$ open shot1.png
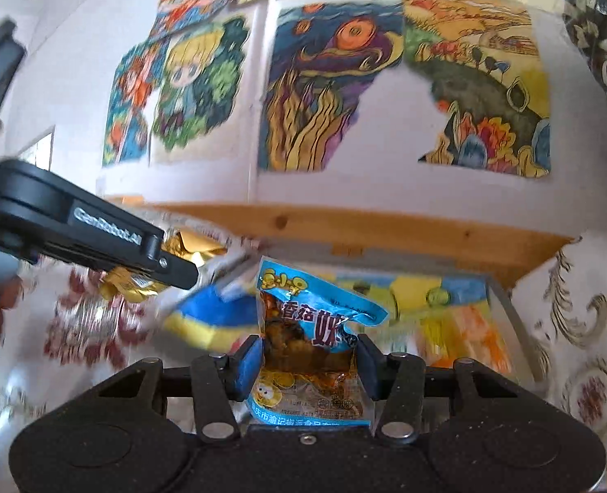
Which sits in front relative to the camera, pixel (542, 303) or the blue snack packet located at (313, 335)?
the blue snack packet located at (313, 335)
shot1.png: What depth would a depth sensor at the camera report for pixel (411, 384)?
7.3 centimeters
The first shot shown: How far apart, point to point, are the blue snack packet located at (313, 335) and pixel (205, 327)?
21.5 centimeters
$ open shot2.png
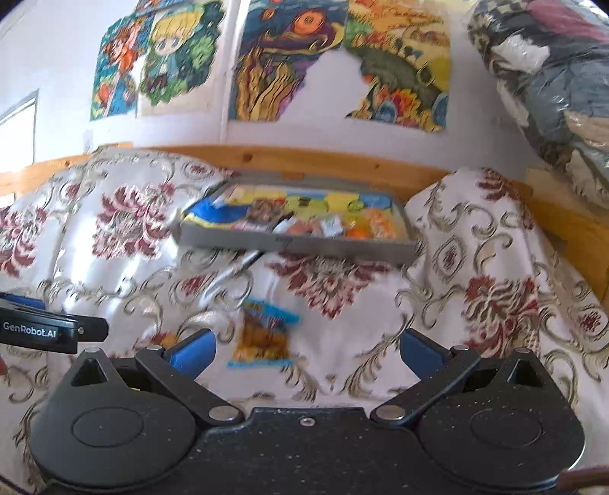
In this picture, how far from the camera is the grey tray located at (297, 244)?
38.6 centimeters
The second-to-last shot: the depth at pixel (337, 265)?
45.1 centimeters
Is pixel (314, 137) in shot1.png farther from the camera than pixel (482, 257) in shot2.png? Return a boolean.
true
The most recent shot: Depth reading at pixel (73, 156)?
50.4 centimeters
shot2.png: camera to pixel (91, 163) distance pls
42.1 centimeters
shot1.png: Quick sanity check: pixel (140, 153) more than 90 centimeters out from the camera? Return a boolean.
false
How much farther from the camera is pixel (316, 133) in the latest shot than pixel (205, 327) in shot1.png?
30.6 centimeters
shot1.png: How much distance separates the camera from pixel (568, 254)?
25.9 centimeters
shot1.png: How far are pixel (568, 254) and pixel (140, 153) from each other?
86.7 centimeters
